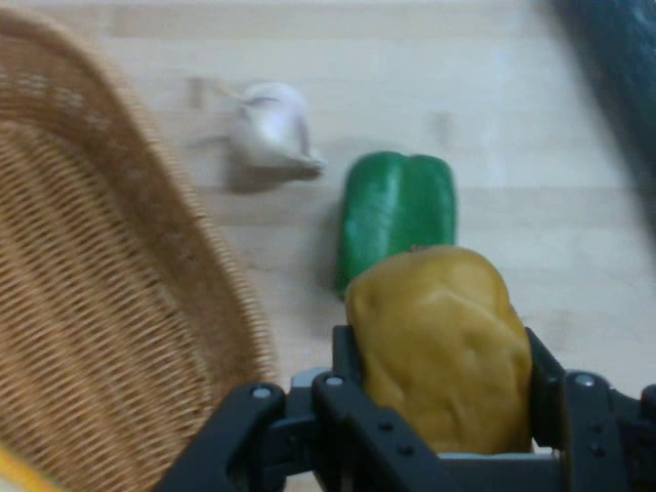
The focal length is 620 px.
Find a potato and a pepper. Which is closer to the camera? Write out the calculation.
Potato: pixel (441, 350), depth ≈ 15.0 cm
Pepper: pixel (395, 210), depth ≈ 31.2 cm
Depths: 15.0 < 31.2
Answer: potato
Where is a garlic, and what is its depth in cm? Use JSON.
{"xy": [269, 127], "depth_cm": 33.4}
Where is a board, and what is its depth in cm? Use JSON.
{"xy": [492, 103], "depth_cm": 37.7}
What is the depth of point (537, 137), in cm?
37.2
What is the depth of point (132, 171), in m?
0.332
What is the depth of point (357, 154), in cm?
37.4
